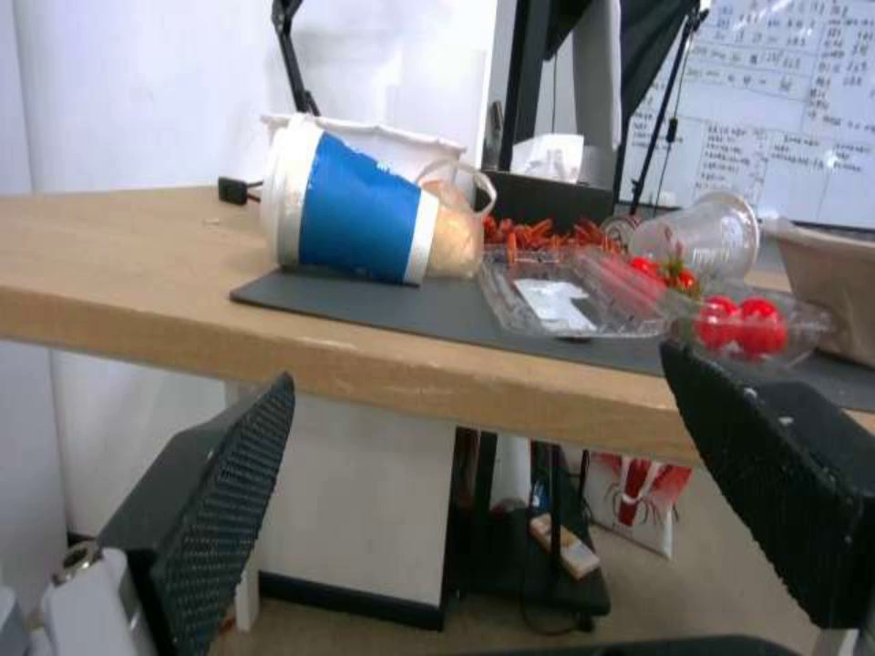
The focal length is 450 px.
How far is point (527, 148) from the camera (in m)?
0.759
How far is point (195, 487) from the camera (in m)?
0.075
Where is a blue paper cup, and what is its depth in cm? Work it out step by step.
Location: (338, 210)
Edges: (264, 186), (435, 221)
Size in pixels = √((435 - 264)² + (221 - 186)²) = 175 px
Physical size ≈ 12.3 cm
Distance = focal length · physical size / size in pixels = 450 · 12.3 / 175 = 31.6 cm
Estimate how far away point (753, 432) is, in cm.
8.4
